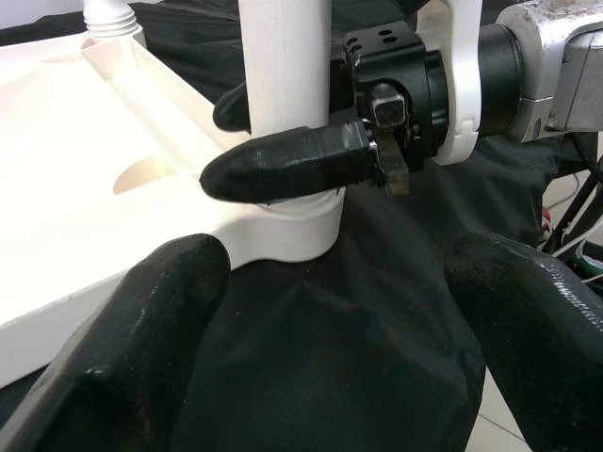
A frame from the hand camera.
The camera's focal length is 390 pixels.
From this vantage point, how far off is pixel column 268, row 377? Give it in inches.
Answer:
7in
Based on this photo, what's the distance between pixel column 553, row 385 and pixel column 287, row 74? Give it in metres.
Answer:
0.13m
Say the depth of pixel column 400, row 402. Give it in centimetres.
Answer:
18cm
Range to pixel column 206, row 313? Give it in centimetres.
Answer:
8cm
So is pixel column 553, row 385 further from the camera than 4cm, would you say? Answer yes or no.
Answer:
yes
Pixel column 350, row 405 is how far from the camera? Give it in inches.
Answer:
7in
